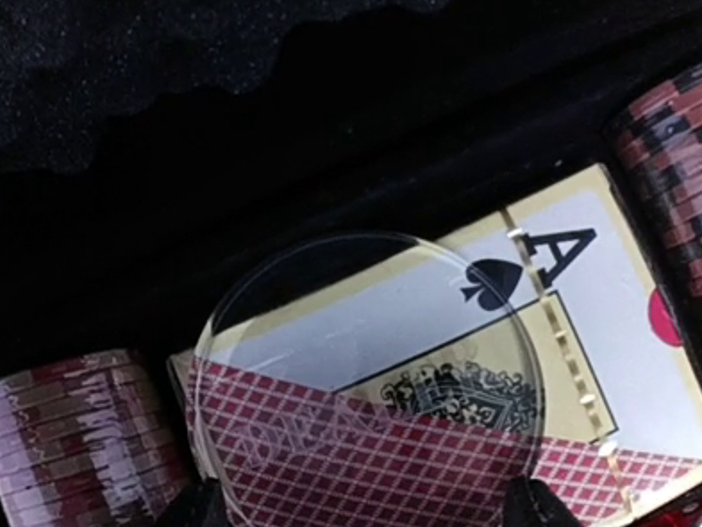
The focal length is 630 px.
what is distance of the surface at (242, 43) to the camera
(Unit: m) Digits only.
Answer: 0.091
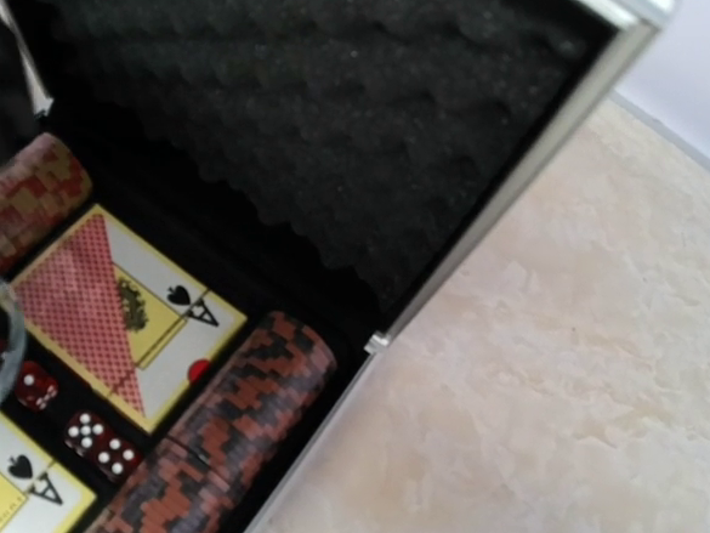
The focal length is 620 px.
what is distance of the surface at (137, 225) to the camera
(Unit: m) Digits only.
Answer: 0.270
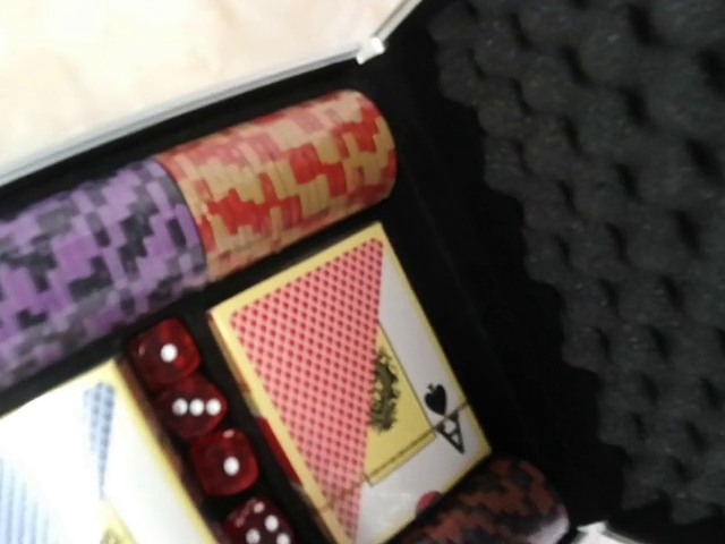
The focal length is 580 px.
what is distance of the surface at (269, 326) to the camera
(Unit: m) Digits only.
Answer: 0.167
